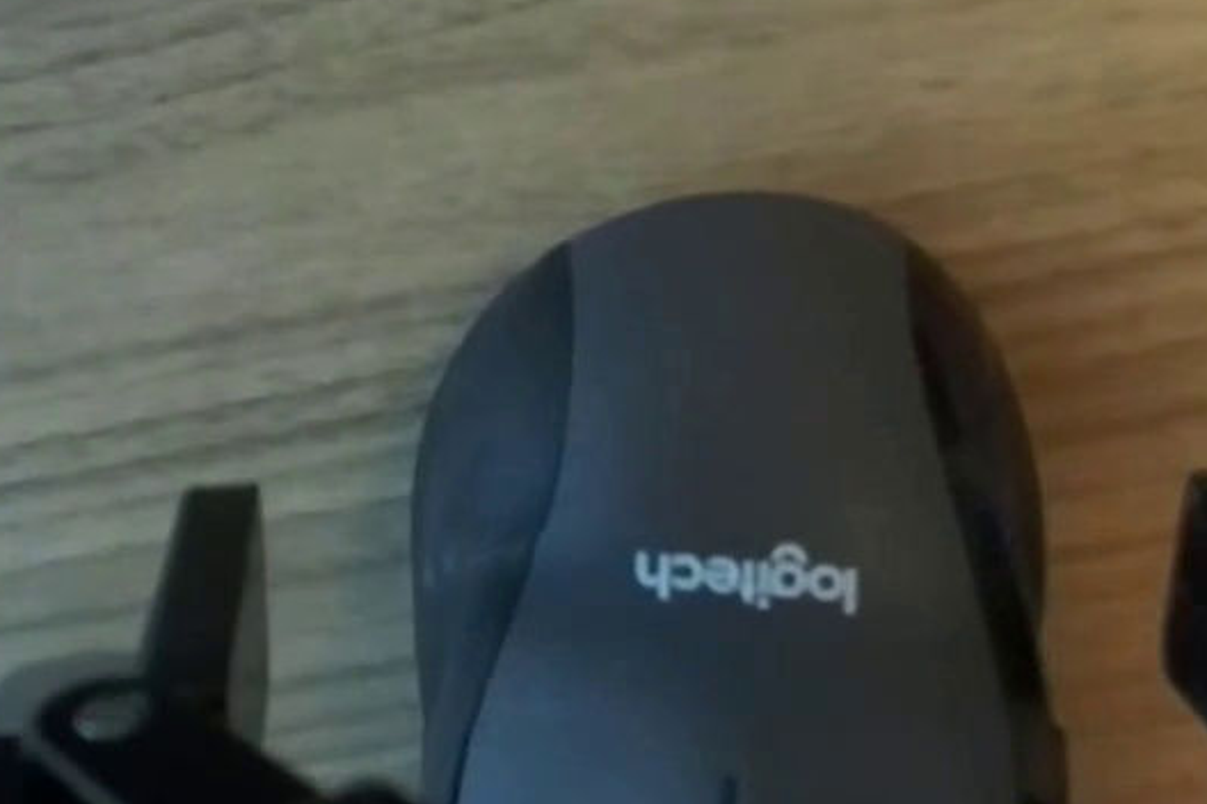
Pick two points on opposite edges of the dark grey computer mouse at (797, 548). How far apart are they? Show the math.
True size ≈ 6.2 cm
Edges: (418, 577), (1040, 531)
Size in the image = √((1040 - 418)² + (577 - 531)²) = 624 px
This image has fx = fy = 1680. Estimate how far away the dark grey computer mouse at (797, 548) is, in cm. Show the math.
Depth = focal length · true size / size in the image = 1680 · 6.2 / 624 = 16.7 cm
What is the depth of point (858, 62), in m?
0.178
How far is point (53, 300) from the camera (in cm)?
19.5
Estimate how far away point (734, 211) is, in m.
0.170
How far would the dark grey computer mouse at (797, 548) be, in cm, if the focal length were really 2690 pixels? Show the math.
Depth = focal length · true size / size in the image = 2690 · 6.2 / 624 = 26.7 cm
